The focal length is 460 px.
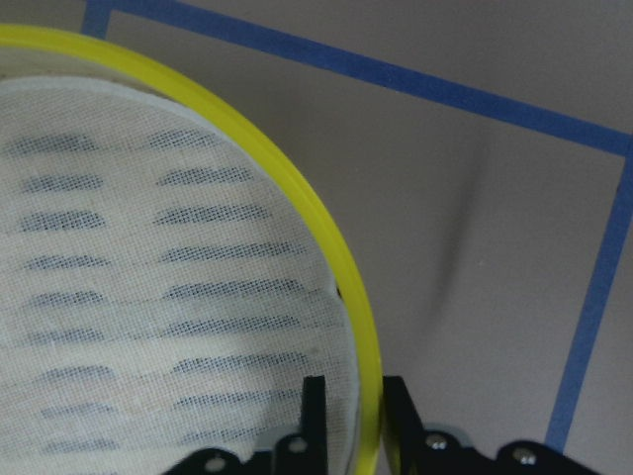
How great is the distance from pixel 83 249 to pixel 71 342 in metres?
0.034

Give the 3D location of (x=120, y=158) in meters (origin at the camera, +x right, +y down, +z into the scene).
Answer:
(-0.068, -0.026, 0.154)

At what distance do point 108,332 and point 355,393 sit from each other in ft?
0.294

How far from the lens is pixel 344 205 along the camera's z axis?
18.7 centimetres

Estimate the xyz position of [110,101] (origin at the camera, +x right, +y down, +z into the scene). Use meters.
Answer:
(-0.069, -0.043, 0.148)

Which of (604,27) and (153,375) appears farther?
(604,27)

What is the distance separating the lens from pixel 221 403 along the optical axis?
0.165 m

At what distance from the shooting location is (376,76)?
184 millimetres

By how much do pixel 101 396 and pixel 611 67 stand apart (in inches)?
9.37

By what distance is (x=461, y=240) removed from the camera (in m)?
0.191

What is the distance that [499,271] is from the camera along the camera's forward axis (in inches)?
7.58

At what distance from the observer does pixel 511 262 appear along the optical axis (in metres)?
0.193

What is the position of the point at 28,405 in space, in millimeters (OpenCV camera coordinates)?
(-106, 62, 164)

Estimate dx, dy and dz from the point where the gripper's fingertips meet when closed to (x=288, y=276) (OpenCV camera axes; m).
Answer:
(-0.023, -0.045, 0.002)

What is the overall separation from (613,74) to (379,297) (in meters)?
0.134

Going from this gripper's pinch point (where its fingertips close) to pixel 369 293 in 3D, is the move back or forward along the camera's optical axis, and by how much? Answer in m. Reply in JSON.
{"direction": "forward", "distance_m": 0.031}

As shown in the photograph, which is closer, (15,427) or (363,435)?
(363,435)

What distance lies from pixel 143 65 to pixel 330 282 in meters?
0.088

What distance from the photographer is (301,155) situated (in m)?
0.185

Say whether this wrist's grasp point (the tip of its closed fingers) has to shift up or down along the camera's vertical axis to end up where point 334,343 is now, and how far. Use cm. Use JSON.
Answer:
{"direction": "up", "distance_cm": 2.2}

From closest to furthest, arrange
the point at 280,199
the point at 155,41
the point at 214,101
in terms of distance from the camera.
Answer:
the point at 214,101
the point at 280,199
the point at 155,41

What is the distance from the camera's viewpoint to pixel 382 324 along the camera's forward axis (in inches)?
7.55

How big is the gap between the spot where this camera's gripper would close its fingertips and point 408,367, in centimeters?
4.3

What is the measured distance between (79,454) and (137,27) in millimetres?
163

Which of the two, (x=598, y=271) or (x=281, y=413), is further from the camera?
(x=598, y=271)

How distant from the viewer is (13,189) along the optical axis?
0.504 ft

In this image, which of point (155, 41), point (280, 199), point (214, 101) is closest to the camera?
point (214, 101)
